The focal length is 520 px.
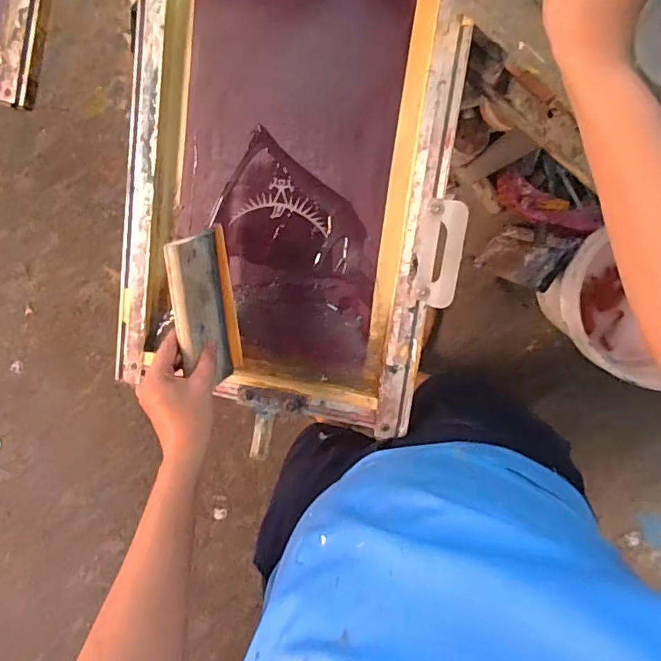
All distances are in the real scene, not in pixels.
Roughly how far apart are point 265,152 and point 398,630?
0.517m

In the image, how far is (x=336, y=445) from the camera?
716 millimetres

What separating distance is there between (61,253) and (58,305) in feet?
0.475

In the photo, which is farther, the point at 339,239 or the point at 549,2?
the point at 339,239

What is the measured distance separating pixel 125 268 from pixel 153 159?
0.150 meters

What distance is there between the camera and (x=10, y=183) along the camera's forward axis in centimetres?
132.9

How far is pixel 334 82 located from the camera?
596mm

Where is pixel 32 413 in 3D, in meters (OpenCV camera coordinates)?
(-0.871, 0.235, 1.481)

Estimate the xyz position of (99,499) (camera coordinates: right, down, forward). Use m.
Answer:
(-0.669, 0.476, 1.506)

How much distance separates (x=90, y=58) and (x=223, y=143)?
0.893 meters

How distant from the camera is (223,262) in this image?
0.628 metres

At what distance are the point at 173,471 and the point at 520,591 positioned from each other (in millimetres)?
333

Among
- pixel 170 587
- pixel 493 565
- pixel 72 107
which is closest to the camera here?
pixel 493 565

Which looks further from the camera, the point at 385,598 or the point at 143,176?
the point at 143,176

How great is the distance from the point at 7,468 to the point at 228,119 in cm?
137.2

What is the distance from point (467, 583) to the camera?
11.40 inches

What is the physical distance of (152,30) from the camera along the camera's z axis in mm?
573

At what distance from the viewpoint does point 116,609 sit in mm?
431

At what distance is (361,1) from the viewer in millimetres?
569

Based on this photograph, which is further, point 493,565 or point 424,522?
point 424,522

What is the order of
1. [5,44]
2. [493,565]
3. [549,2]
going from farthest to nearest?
[5,44] > [549,2] > [493,565]

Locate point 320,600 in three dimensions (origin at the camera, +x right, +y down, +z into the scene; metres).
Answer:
(-0.008, 0.162, 0.336)

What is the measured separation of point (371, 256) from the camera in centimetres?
63.3
